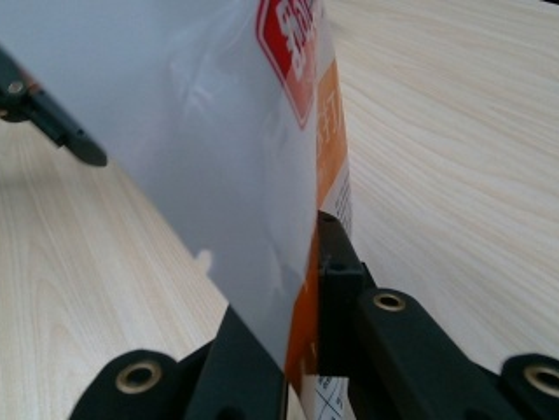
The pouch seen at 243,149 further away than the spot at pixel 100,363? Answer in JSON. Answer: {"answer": false}
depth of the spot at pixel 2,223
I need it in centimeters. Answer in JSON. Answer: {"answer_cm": 30.6}
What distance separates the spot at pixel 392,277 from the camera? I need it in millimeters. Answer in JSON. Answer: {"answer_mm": 224}
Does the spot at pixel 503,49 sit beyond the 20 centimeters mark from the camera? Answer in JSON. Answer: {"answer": true}
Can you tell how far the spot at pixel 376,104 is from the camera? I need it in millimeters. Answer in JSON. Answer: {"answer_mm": 328}
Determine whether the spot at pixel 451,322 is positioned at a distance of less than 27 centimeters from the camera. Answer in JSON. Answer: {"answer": true}
